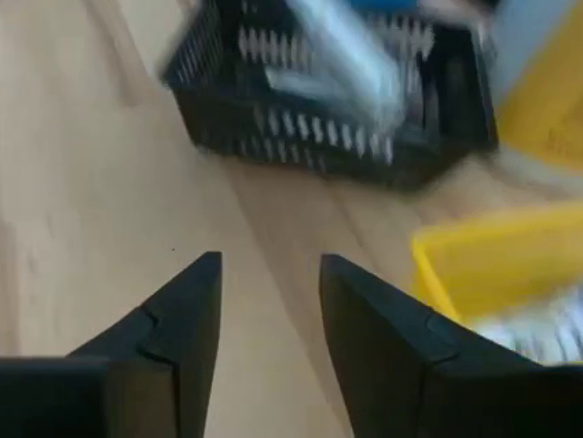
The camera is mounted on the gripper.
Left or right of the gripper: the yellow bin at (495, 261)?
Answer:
Right, as far as I can tell.
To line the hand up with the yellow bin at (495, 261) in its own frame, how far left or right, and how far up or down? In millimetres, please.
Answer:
Move 91 millimetres right and 31 millimetres down.
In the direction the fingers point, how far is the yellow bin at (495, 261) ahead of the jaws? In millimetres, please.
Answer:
Around 59 millimetres to go.
